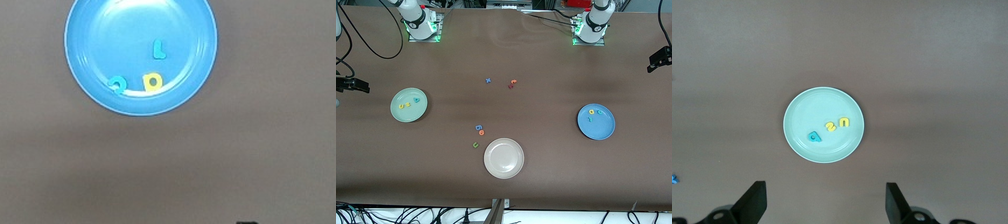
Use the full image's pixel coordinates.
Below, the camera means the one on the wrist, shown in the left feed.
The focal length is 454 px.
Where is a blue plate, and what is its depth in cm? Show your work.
Location: (128, 8)
Opposite edges: (63, 40), (217, 40)
Size in pixels = 217 − 63 = 154 px
Real size ≈ 19.9 cm
Depth = focal length × real size ÷ size in pixels = 454 × 19.9 ÷ 154 = 58.7 cm
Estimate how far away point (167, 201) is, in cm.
62.6
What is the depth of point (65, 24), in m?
0.599
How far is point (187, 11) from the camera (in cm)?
59.7
